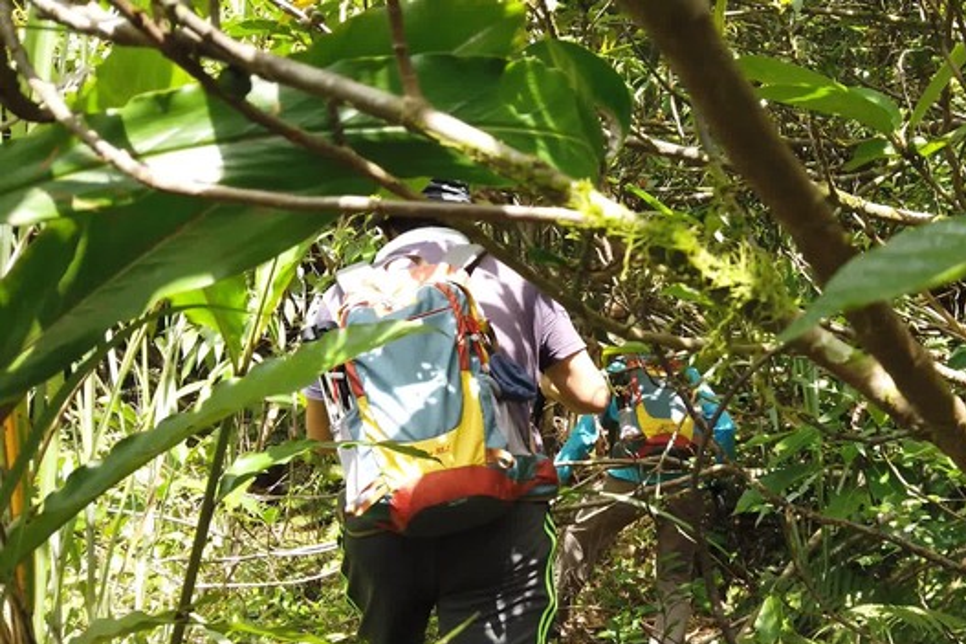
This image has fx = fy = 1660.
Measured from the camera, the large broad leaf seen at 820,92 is 3.16 meters away.
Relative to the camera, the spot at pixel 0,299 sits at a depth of 2.79 meters.
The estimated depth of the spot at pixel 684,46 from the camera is 2.38 meters.
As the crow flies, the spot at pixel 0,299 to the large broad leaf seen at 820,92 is 1.52 meters.
